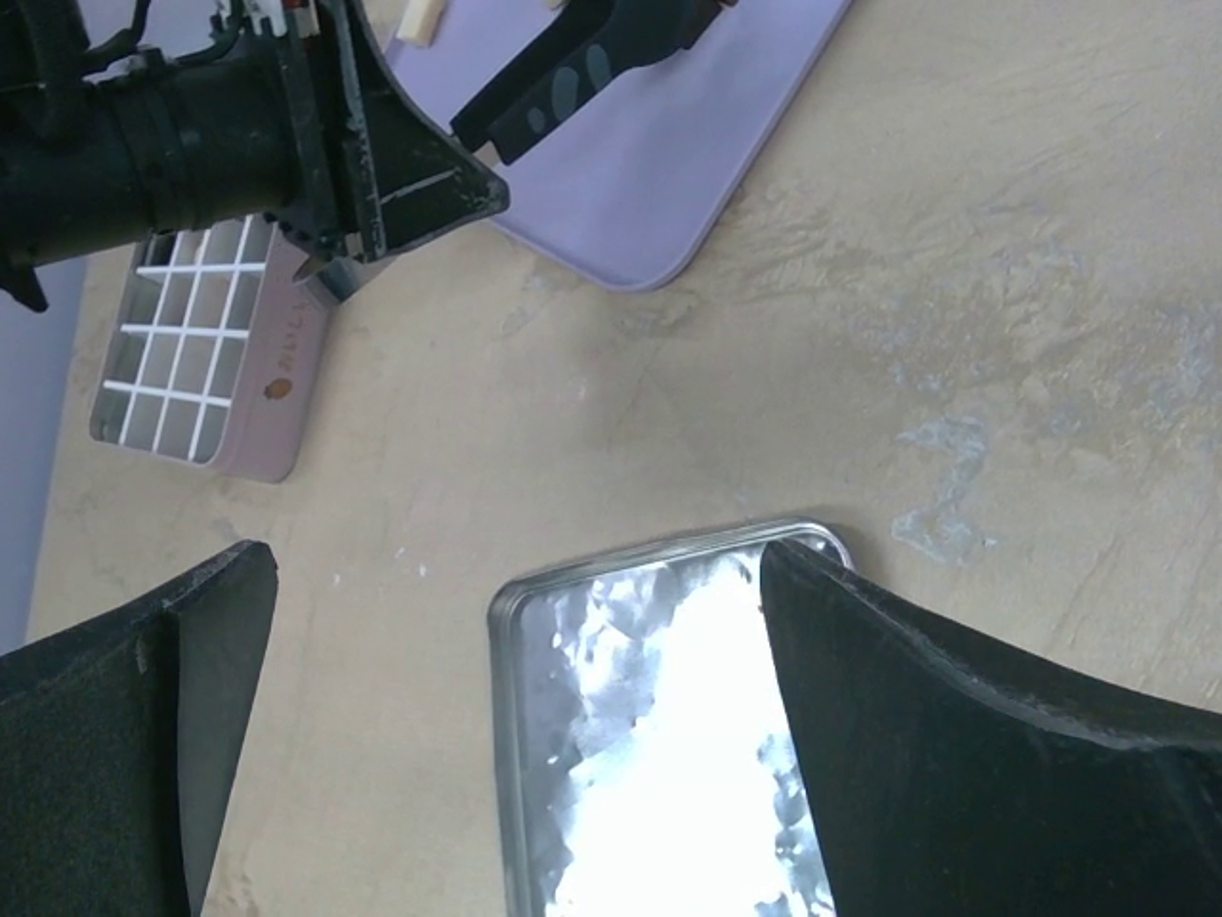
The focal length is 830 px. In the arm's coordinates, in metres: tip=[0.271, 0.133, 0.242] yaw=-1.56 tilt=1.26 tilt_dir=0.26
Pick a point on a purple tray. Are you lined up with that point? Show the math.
Purple tray: at (625, 182)
Spot straight below the gripper: (873, 637)
Gap right in the image: about -0.096 m
Gap up in the image: about 0.240 m
Image right, in the arm's axes = (cos(yaw), sin(yaw)) = (cos(-1.56), sin(-1.56)) = (0.011, -1.000)
Image up, in the arm's axes = (-sin(yaw), cos(yaw)) = (1.000, 0.011)
Move = gap right * image right + gap up * image up = -0.096 * (0.011, -1.000) + 0.240 * (1.000, 0.011) = (0.239, 0.099) m
Goal = tip + move = (0.271, 0.133) + (0.239, 0.099) = (0.510, 0.232) m
Length of the move = sqrt(0.239^2 + 0.099^2) = 0.259 m
Lined up (within 0.02 m)? 0.259 >= 0.02, so no
